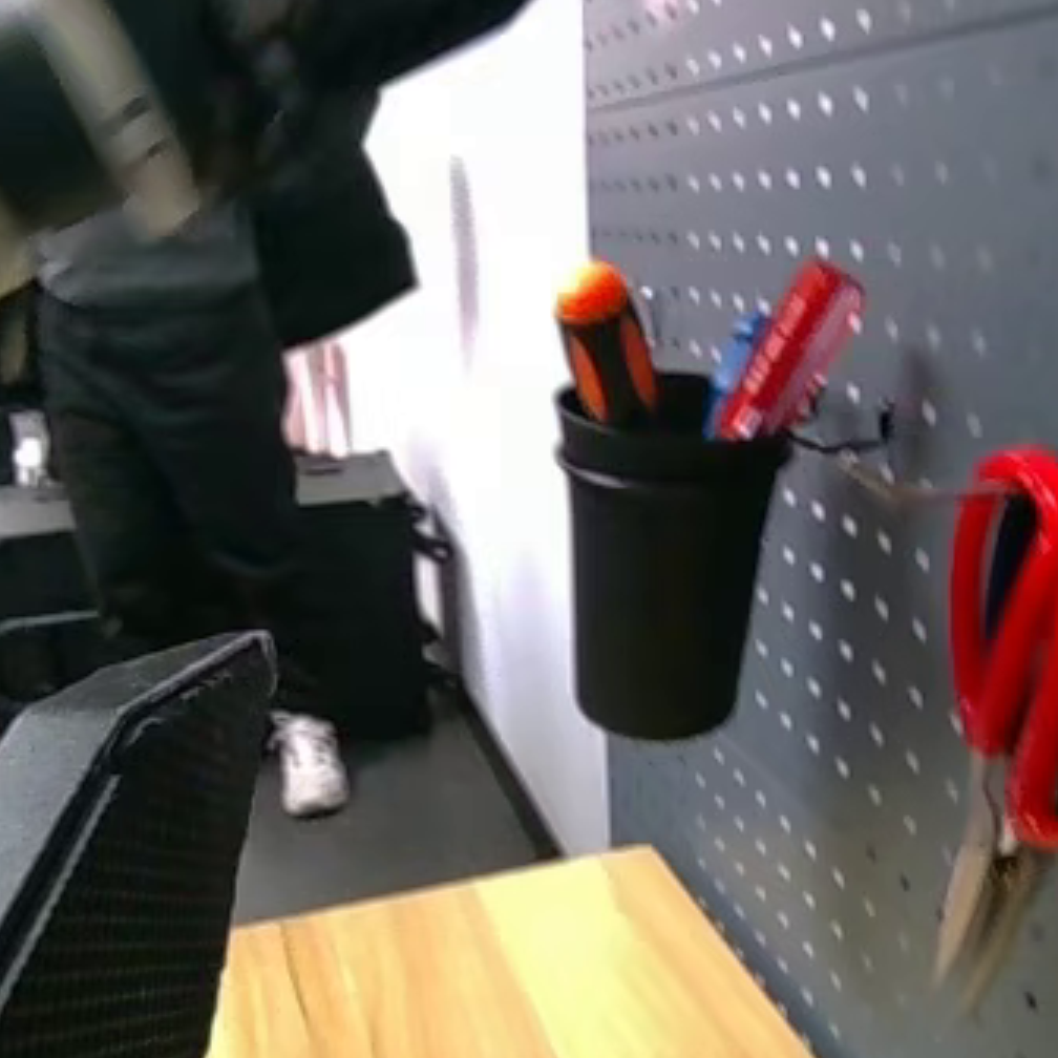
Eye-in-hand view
- Does the width of the orange-and-black screwdriver at <596, 341> exceed 1.2 cm? Write 1 for yes and 0 for no.
= 1
- Looking at this picture, how long is the orange-and-black screwdriver at <596, 341> in cm?
= 5.3
- So how far away from us is the orange-and-black screwdriver at <596, 341> in this picture in cm?
= 38.2
